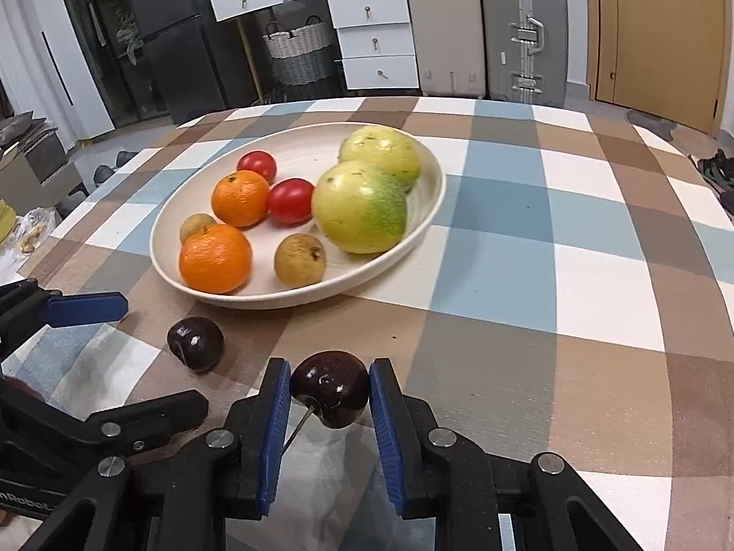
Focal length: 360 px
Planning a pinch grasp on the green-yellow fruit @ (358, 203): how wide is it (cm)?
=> approximately 4.8 centimetres
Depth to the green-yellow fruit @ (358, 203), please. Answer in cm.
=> approximately 17.1 centimetres
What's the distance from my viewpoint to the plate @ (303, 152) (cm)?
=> approximately 29.8 centimetres
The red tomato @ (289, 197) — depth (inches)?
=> approximately 8.6 inches
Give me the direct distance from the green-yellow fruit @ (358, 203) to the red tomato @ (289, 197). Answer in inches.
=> approximately 2.5 inches
